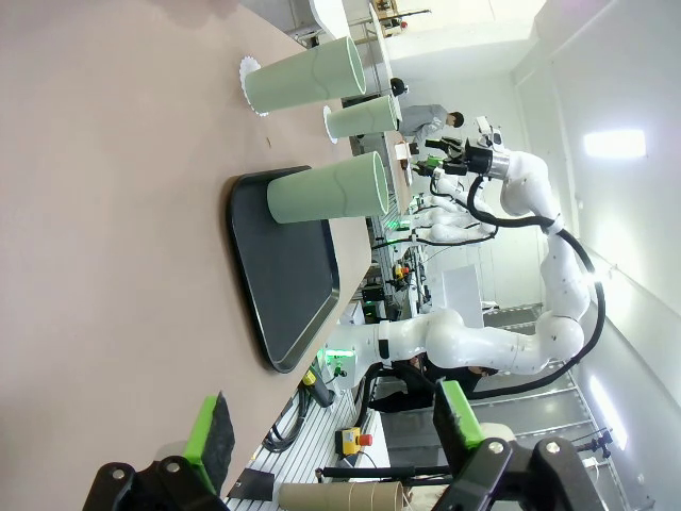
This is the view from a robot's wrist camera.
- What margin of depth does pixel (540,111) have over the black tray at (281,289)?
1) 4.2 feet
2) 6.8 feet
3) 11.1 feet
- 3
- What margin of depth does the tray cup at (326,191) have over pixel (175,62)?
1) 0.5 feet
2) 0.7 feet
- 1
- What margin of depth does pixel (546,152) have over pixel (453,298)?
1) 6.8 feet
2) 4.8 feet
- 2
